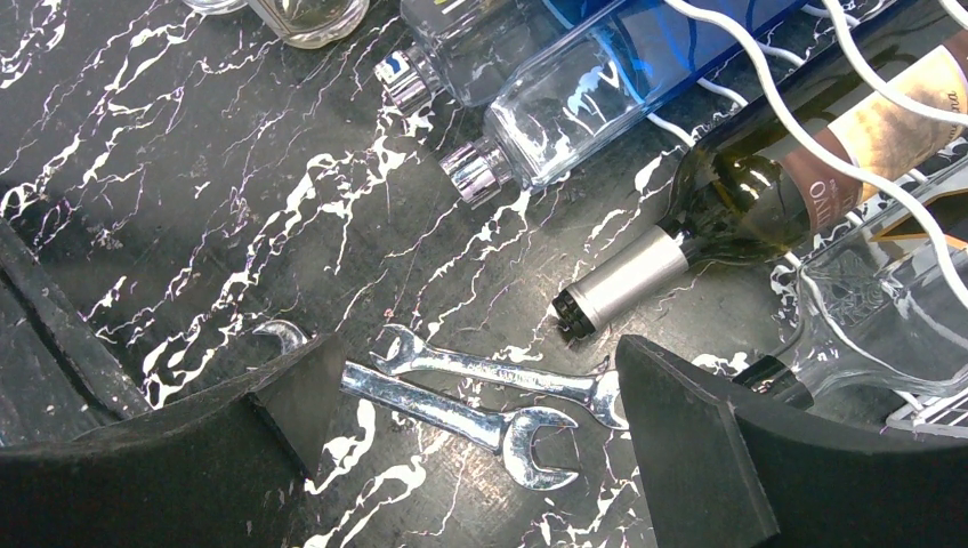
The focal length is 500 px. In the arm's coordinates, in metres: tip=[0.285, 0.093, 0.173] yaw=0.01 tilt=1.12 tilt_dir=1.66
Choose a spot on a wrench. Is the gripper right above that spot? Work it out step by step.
Wrench: at (499, 430)
Where the gripper would land: (523, 370)
Offset right in the image ≈ -0.015 m
Offset up in the image ≈ -0.035 m
Image right, in the arm's axes = (cos(yaw), sin(yaw)) = (cos(0.01), sin(0.01)) = (1.000, 0.010)
Image up, in the arm's axes = (-sin(yaw), cos(yaw)) = (-0.010, 1.000)
Move = offset right × image right + offset up × image up = -0.015 × (1.000, 0.010) + (-0.035) × (-0.010, 1.000) = (-0.015, -0.035) m
New position = tip + move = (0.285, 0.093) + (-0.015, -0.035) = (0.270, 0.058) m
Distance to move = √((-0.015)² + (-0.035)²) = 0.038 m
Lined up (within 0.02 m)? 0.038 ≥ 0.02, so no
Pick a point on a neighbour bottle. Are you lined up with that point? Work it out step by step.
Neighbour bottle: at (589, 86)
Where the gripper would land: (523, 370)
Offset right in the image ≈ 0.045 m
Offset up in the image ≈ 0.141 m
Image right, in the arm's axes = (cos(yaw), sin(yaw)) = (cos(0.01), sin(0.01)) = (1.000, 0.010)
Image up, in the arm's axes = (-sin(yaw), cos(yaw)) = (-0.010, 1.000)
Move = offset right × image right + offset up × image up = 0.045 × (1.000, 0.010) + 0.141 × (-0.010, 1.000) = (0.044, 0.141) m
New position = tip + move = (0.285, 0.093) + (0.044, 0.141) = (0.329, 0.234) m
Distance to move = √(0.044² + 0.141²) = 0.148 m
Lined up (within 0.02 m)? 0.148 ≥ 0.02, so no
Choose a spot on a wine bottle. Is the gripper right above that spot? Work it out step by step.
Wine bottle: at (757, 194)
Where the gripper would land: (523, 370)
Offset right in the image ≈ 0.121 m
Offset up in the image ≈ 0.077 m
Image right, in the arm's axes = (cos(yaw), sin(yaw)) = (cos(0.01), sin(0.01)) = (1.000, 0.010)
Image up, in the arm's axes = (-sin(yaw), cos(yaw)) = (-0.010, 1.000)
Move = offset right × image right + offset up × image up = 0.121 × (1.000, 0.010) + 0.077 × (-0.010, 1.000) = (0.120, 0.078) m
New position = tip + move = (0.285, 0.093) + (0.120, 0.078) = (0.405, 0.171) m
Distance to move = √(0.120² + 0.078²) = 0.143 m
Lined up (within 0.02 m)? 0.143 ≥ 0.02, so no
